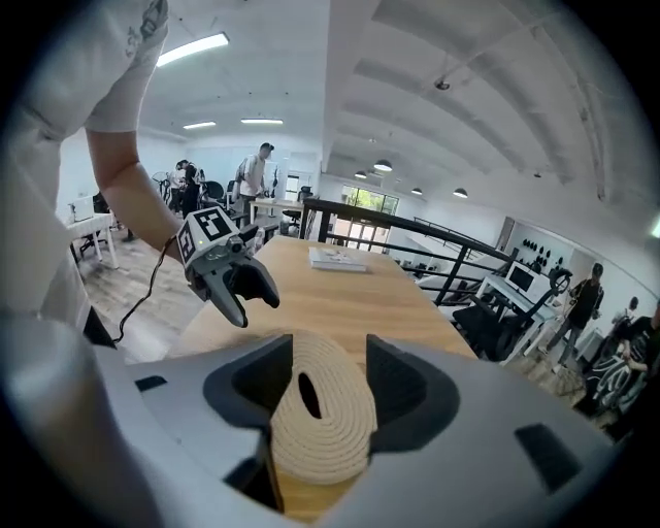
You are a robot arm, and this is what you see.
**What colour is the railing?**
Black.

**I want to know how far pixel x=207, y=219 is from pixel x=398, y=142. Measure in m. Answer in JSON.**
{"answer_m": 6.04}

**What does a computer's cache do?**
It keeps frequently used data close at hand so it can be accessed faster.

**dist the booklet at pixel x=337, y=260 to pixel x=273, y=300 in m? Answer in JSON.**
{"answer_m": 0.47}

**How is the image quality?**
The room is brightly lit, but the wide-angle view is distorted, with dark corners.

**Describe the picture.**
A gripper holds a rolled beige strip over a wooden table, with a second gripper at the left and people in a bright office-like room behind.

